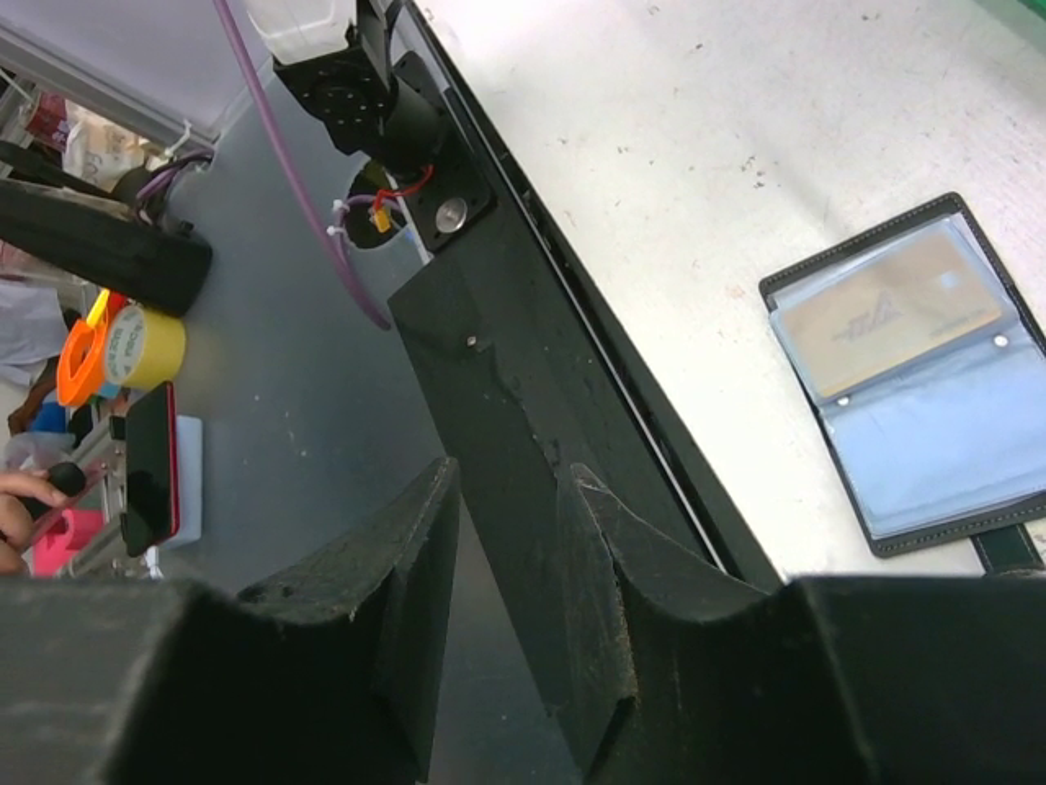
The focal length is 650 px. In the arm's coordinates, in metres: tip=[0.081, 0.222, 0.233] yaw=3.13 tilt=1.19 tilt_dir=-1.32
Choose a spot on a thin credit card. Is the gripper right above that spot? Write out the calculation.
Thin credit card: pixel (917, 298)
Going straight down, the gripper lands at: (758, 513)
Gap right in the image ≈ 0.087 m
Gap up in the image ≈ 0.100 m
Image right, in the arm's axes = (cos(yaw), sin(yaw)) = (cos(3.13), sin(3.13)) = (-1.000, 0.012)
Image up, in the arm's axes = (-sin(yaw), cos(yaw)) = (-0.012, -1.000)
Move = gap right · image right + gap up · image up = 0.087 · (-1.000, 0.012) + 0.100 · (-0.012, -1.000) = (-0.088, -0.099) m
New position = tip + move = (0.081, 0.222) + (-0.088, -0.099) = (-0.007, 0.123) m
Distance to move = √((-0.088)² + (-0.099)²) = 0.132 m
Lined up (within 0.02 m)? 0.132 ≥ 0.02, so no
